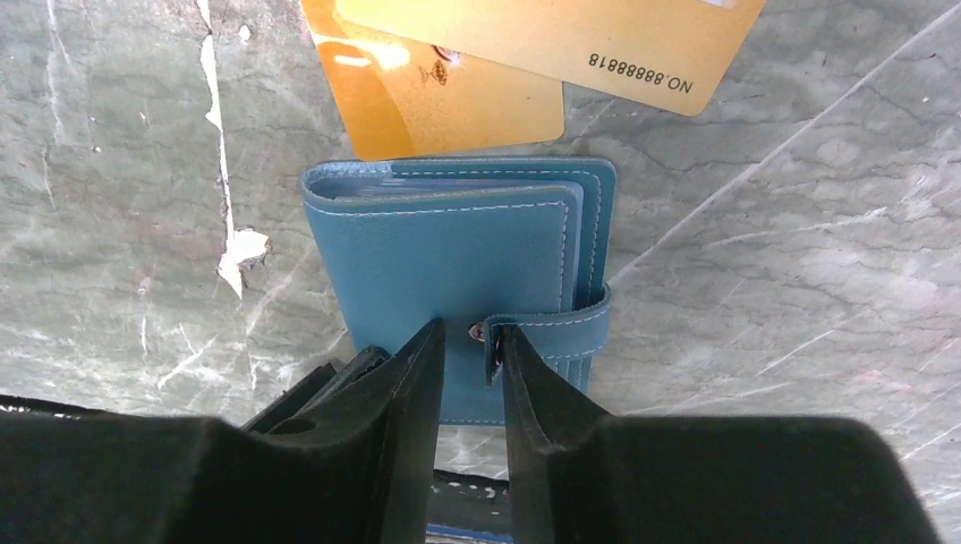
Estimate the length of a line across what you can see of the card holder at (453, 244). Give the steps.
Physical span ≈ 8.1 cm
Opposite edges: (334, 291), (609, 291)
Span in pixels = 609 − 334 = 275 px
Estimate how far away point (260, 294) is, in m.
0.17
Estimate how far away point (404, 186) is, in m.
0.13
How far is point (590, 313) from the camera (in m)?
0.14
